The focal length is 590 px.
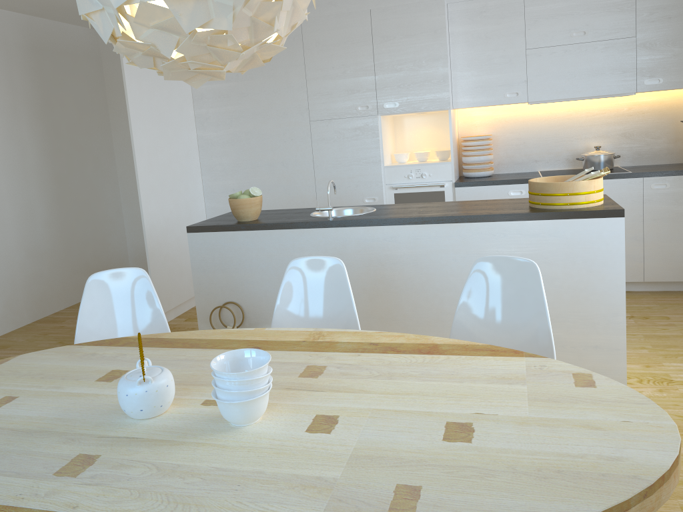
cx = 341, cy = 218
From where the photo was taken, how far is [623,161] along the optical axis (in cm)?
501

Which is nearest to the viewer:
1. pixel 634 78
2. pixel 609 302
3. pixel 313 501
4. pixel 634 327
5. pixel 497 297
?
pixel 313 501

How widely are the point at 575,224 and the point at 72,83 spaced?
4959mm

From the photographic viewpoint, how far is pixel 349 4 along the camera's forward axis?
4842mm

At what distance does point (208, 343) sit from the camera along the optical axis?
2.09 metres

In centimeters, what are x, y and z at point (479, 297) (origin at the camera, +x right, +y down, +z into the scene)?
(55, 31, 235)

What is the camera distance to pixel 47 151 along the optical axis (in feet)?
17.9

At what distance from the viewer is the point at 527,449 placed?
49.6 inches

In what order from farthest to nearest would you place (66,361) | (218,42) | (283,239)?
(283,239) → (66,361) → (218,42)

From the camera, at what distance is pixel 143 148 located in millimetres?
4619

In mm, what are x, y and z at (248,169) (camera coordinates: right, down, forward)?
(-839, -449, 5322)

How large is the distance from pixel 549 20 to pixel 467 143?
1.15 meters

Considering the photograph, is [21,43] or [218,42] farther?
[21,43]

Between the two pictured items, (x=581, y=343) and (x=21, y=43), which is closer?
(x=581, y=343)

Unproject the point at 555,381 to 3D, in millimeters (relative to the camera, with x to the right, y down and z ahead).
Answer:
(569, 432, 1572)

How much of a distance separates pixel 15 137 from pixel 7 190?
473mm

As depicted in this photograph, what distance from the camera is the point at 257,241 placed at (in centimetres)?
342

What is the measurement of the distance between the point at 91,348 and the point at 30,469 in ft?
2.73

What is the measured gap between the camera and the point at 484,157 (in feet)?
16.6

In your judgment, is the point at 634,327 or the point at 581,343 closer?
the point at 581,343

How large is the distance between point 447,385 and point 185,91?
4319 millimetres

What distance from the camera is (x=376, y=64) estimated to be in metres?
4.86

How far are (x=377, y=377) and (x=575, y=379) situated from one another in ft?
1.76
